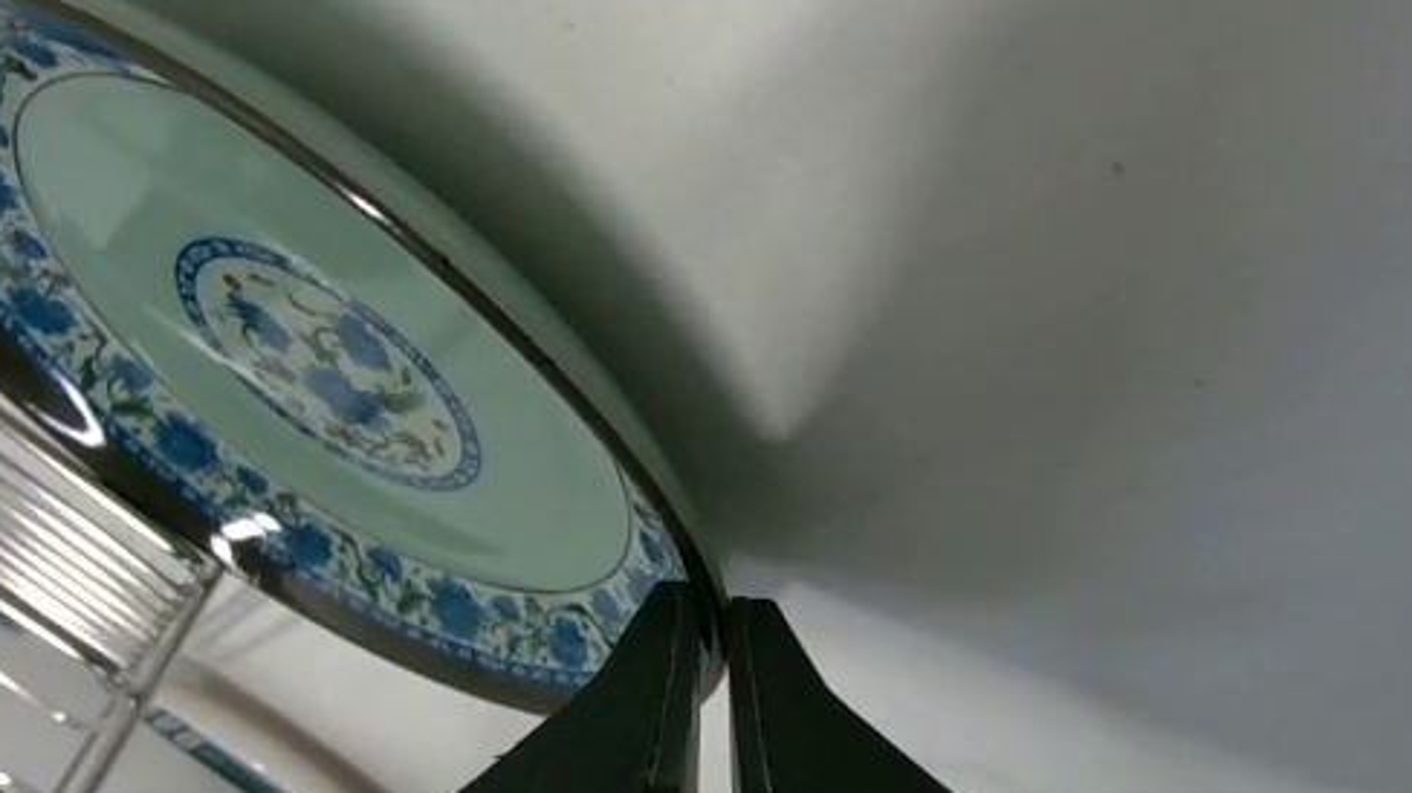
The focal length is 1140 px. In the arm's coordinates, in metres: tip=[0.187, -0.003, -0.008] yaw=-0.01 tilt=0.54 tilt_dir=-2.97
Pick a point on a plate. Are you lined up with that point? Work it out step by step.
Plate: at (241, 316)
Going straight down, the gripper lands at: (743, 565)
Error right in the picture ~ -0.081 m
Error up in the picture ~ 0.010 m
Picture right, in the arm's axes = (cos(yaw), sin(yaw)) = (cos(-0.01), sin(-0.01)) = (1.000, -0.010)
Picture up, in the arm's axes = (-sin(yaw), cos(yaw)) = (0.010, 1.000)
Move = error right * picture right + error up * picture up = -0.081 * (1.000, -0.010) + 0.010 * (0.010, 1.000) = (-0.081, 0.011) m
New position = tip + move = (0.187, -0.003) + (-0.081, 0.011) = (0.106, 0.008) m
Distance to move = sqrt((-0.081)**2 + 0.011**2) = 0.082 m
Lined up (within 0.02 m)? 0.082 >= 0.02, so no
